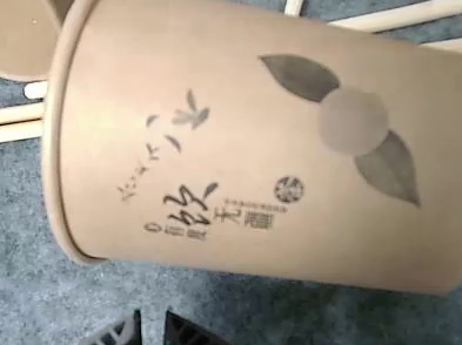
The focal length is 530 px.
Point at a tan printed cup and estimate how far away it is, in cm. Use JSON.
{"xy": [282, 150], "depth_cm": 9.1}
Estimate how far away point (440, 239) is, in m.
0.094
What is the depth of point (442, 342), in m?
0.133
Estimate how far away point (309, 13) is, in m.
0.161
